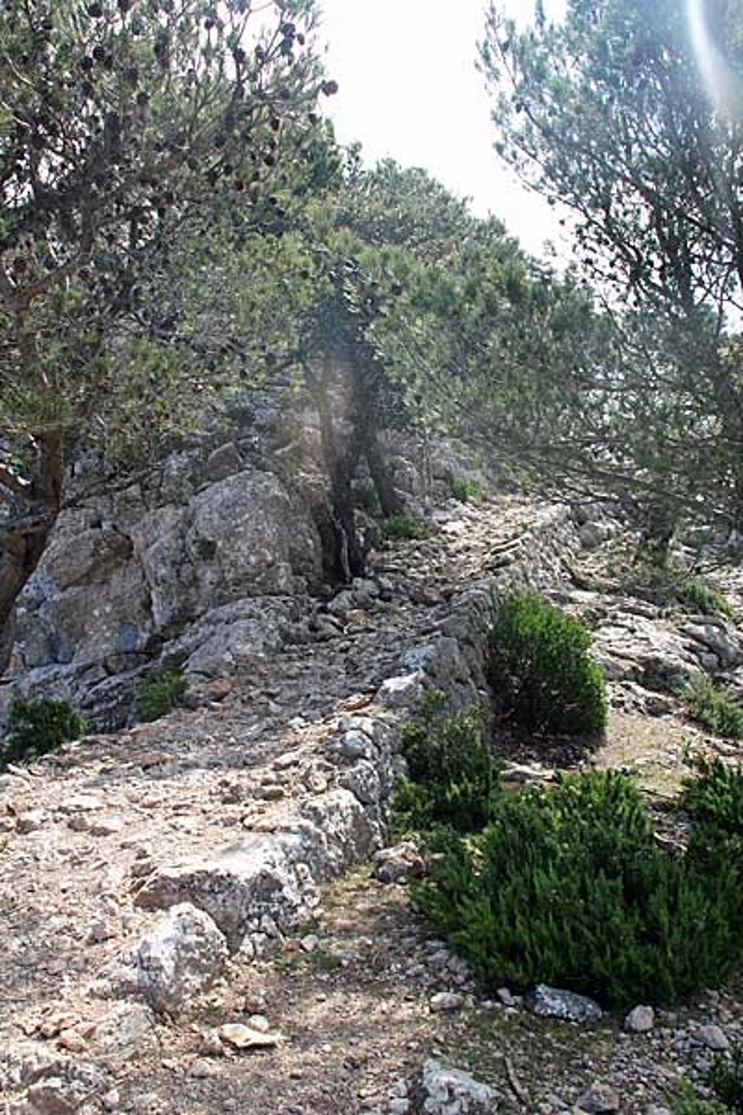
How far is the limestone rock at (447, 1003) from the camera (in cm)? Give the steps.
Endpoints: (429, 1002), (464, 1001)
True size ≈ 16.4 cm
Size in pixels = √((464 - 429)² + (1002 - 1001)²) = 35 px
Focal length ≈ 1020 px
Distance = focal length · true size / size in pixels = 1020 · 16.4 / 35 = 477.9 cm
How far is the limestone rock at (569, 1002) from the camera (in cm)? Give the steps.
Endpoints: (528, 997), (602, 1016)
True size ≈ 34.7 cm
Size in pixels = √((602 - 528)² + (1016 - 997)²) = 76 px
Distance = focal length · true size / size in pixels = 1020 · 34.7 / 76 = 465.7 cm
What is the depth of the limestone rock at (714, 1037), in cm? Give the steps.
Endpoints: (700, 1025), (725, 1050)
True size ≈ 15.6 cm
Size in pixels = √((725 - 700)² + (1050 - 1025)²) = 35 px
Distance = focal length · true size / size in pixels = 1020 · 15.6 / 35 = 454.6 cm
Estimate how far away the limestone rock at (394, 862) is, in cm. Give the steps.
Endpoints: (372, 862), (423, 862)
True size ≈ 31.3 cm
Size in pixels = 423 - 372 = 51 px
Distance = focal length · true size / size in pixels = 1020 · 31.3 / 51 = 626.0 cm
